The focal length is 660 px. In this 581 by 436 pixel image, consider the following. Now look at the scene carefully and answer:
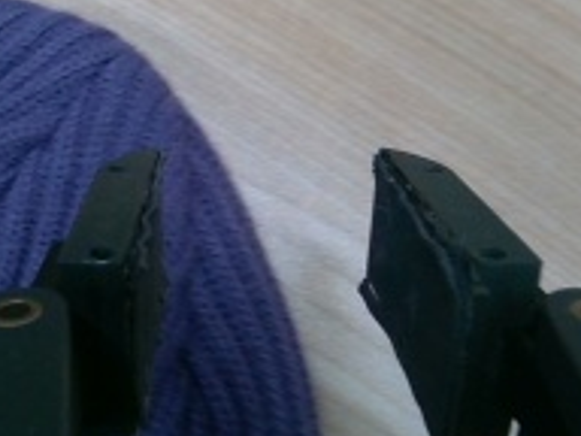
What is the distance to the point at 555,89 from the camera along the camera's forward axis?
161 mm

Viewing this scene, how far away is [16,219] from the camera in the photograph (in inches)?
5.07

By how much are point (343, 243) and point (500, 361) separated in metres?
0.074

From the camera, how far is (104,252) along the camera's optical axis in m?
0.074

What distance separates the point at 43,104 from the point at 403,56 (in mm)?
86

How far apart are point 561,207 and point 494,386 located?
88mm

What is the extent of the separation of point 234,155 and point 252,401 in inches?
2.32

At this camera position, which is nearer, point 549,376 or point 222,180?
point 549,376

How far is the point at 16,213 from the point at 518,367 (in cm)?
9.7

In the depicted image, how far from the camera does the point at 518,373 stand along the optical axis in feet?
0.254

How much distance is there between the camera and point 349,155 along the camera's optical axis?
0.508ft

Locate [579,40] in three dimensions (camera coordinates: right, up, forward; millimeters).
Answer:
(69, 43, 164)

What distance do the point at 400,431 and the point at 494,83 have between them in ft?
0.270

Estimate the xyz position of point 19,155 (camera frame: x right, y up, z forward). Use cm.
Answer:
(-5.8, 1.3, 13.5)

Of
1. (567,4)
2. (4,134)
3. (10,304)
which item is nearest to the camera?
(10,304)

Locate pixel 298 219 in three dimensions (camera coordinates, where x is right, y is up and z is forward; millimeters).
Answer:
(1, 0, 151)

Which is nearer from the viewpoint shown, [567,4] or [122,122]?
[122,122]

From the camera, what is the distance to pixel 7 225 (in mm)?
128

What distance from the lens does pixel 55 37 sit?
0.149m

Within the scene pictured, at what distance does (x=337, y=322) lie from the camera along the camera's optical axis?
147mm

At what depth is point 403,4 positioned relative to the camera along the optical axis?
0.535ft

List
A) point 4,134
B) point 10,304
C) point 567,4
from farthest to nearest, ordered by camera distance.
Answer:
point 567,4
point 4,134
point 10,304

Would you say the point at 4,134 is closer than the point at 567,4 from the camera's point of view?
Yes
